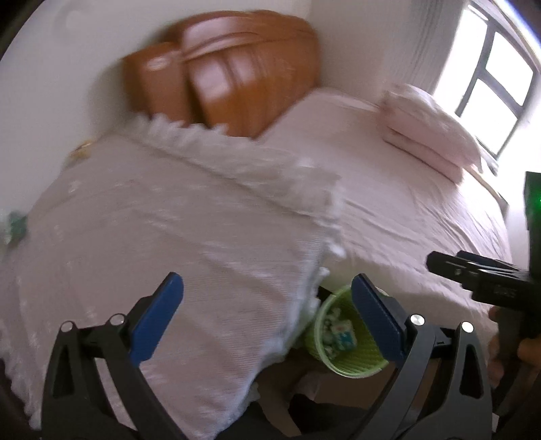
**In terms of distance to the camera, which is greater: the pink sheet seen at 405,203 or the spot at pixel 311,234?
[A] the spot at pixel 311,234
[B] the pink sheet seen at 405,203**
[B]

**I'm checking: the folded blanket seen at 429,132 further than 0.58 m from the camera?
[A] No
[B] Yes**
[B]

